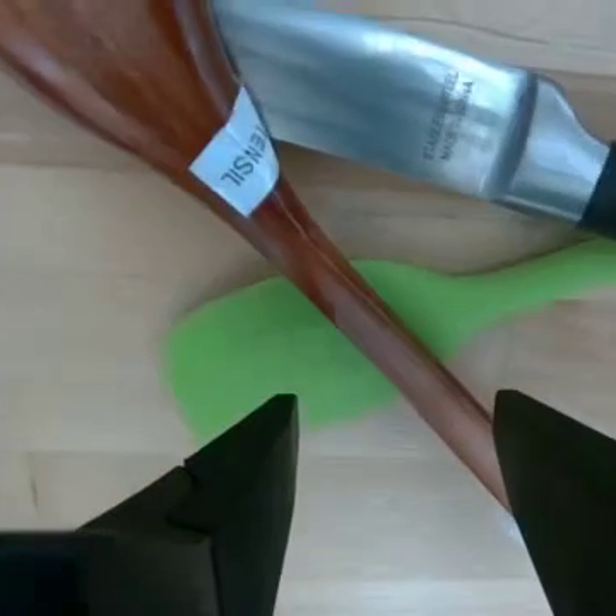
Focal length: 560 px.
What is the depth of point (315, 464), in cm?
13.9
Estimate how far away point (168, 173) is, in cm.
8.5
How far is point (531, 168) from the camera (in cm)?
8.9
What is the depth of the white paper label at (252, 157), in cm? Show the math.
Physical size ~ 1.1 cm
Edge pixels: (216, 133), (277, 174)
Size in the image = sqrt((277 - 216)**2 + (174 - 133)**2) = 73 px
Distance = focal length * physical size / size in the image = 560 * 1.1 / 73 = 8.4 cm
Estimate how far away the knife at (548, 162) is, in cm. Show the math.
Physical size ~ 1.8 cm
Edge pixels: (533, 211), (567, 103)
Size in the image = sqrt((567 - 533)**2 + (211 - 103)**2) = 113 px
Distance = focal length * physical size / size in the image = 560 * 1.8 / 113 = 8.9 cm
